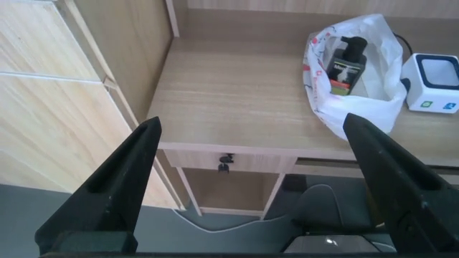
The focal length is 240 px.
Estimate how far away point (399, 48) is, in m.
0.545
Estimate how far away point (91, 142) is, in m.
0.576
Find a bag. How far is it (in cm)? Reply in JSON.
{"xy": [375, 100], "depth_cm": 39.4}
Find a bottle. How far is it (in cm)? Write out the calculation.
Position in the image: (346, 65)
Edge pixels: (331, 58), (362, 72)
Size in the image = √((362 - 331)² + (72 - 58)²) = 34 px
Actual size ≈ 6.5 cm
Depth = focal length · actual size / size in the image = 240 · 6.5 / 34 = 45.9 cm
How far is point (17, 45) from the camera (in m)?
0.344
